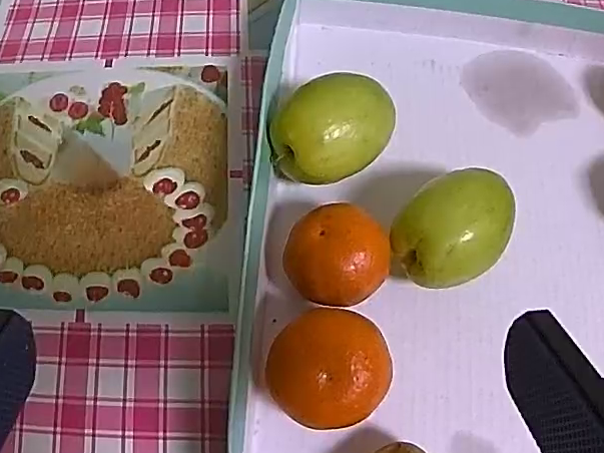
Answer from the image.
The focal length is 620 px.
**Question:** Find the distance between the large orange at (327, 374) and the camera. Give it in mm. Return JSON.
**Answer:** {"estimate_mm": 168}

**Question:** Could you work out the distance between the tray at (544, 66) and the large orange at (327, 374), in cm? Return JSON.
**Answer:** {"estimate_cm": 18.9}

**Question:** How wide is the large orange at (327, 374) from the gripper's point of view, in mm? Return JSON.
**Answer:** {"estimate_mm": 37}

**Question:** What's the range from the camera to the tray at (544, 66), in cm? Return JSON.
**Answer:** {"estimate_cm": 27.3}

